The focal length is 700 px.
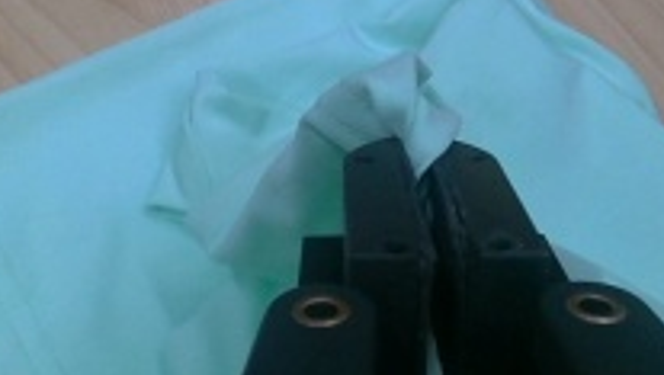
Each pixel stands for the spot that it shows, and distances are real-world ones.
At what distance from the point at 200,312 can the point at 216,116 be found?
0.055m

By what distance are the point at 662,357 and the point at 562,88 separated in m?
0.180

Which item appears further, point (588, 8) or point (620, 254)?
point (588, 8)

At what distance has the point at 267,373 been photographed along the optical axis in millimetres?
64

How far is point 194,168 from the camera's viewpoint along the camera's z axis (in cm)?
20.0

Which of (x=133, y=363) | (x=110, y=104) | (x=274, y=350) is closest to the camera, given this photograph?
(x=274, y=350)

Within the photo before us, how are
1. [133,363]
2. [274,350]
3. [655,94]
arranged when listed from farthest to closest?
[655,94] > [133,363] > [274,350]

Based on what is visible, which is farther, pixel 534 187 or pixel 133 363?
pixel 534 187

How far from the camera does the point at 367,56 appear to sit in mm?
226

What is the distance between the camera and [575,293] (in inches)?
2.91

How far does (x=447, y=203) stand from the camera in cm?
9.2

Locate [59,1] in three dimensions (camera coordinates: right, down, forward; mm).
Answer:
(-89, -61, 226)

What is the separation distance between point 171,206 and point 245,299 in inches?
1.34

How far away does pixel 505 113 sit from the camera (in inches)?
8.86

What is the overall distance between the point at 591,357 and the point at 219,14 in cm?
19.3

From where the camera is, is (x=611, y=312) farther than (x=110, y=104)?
No

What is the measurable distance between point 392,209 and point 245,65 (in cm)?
14.4

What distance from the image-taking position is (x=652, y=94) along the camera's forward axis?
0.246m

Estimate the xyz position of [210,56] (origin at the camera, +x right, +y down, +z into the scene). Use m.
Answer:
(-0.039, -0.043, 0.224)

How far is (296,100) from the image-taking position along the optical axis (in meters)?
0.218

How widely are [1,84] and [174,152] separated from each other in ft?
0.188

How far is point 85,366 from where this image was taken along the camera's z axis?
0.180 meters

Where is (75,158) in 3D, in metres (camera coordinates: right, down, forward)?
(-0.074, -0.009, 0.203)
